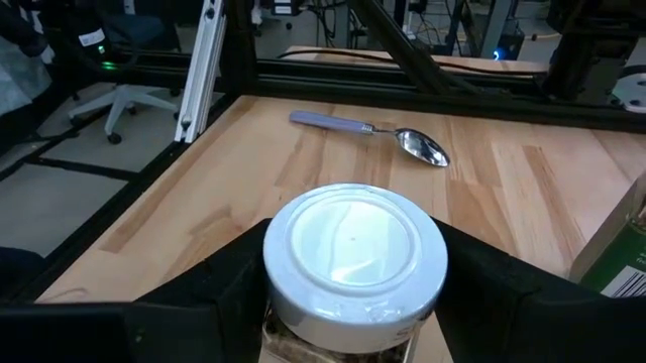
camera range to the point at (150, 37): 1799mm
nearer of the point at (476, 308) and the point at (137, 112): the point at (476, 308)
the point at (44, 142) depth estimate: 1885mm
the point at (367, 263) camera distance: 75mm
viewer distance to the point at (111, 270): 201mm
